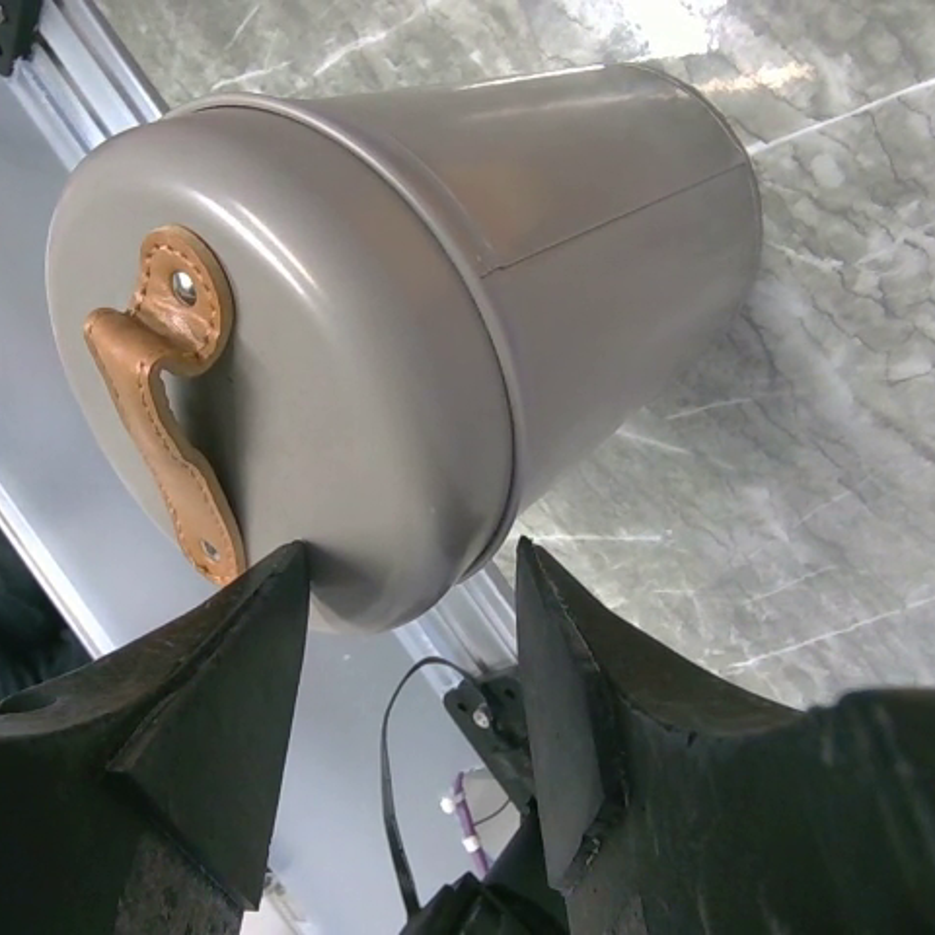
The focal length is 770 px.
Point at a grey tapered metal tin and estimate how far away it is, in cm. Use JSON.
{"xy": [384, 273], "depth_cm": 11.0}
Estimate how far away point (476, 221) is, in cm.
12.2
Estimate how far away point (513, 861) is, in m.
0.354
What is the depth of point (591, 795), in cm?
7.3
